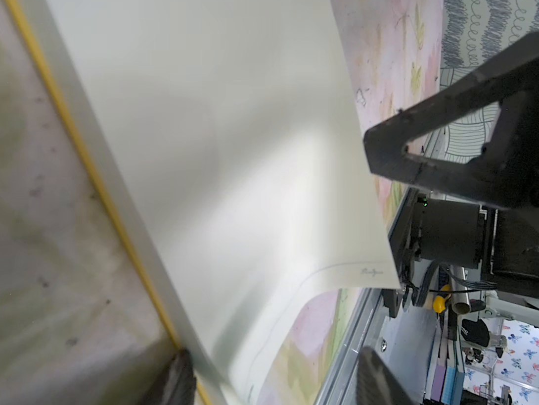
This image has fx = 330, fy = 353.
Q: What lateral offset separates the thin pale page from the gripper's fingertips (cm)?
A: 1.8 centimeters left
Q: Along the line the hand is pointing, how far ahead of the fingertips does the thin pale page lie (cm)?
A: 2.0 centimeters
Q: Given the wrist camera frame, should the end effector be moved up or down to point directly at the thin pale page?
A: up
